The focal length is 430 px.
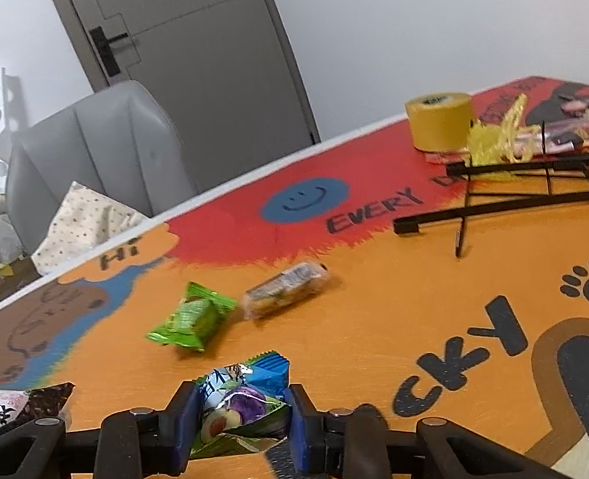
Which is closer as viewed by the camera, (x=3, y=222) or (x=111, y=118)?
(x=111, y=118)

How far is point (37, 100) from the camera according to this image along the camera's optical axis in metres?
1.56

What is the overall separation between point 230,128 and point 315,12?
68.6cm

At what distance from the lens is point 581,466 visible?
0.496 feet

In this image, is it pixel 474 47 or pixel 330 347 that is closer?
pixel 330 347

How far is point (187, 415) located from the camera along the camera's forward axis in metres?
0.11

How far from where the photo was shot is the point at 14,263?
1.46 m

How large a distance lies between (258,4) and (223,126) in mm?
595

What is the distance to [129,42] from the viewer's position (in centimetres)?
162.4

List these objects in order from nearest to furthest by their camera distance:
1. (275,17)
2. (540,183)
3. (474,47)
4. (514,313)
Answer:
(514,313)
(540,183)
(474,47)
(275,17)

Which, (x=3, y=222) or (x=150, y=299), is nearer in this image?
(x=150, y=299)

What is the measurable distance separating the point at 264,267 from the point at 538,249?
0.727 ft

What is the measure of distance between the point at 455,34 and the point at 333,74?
787 millimetres

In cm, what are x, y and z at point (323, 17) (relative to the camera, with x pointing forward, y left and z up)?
(144.7, -12.3, 81.4)

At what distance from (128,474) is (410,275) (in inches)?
10.48

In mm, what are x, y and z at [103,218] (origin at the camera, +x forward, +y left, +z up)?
(944, 441, 57)

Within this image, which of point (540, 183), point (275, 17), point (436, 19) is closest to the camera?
point (540, 183)

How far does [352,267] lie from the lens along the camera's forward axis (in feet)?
1.09

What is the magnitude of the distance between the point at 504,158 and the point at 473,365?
0.25 metres

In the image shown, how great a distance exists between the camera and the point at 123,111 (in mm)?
947

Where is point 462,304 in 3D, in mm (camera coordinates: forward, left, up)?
(266, -110, -39)

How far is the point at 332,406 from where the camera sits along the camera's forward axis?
0.23 m

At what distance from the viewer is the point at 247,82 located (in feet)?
6.18
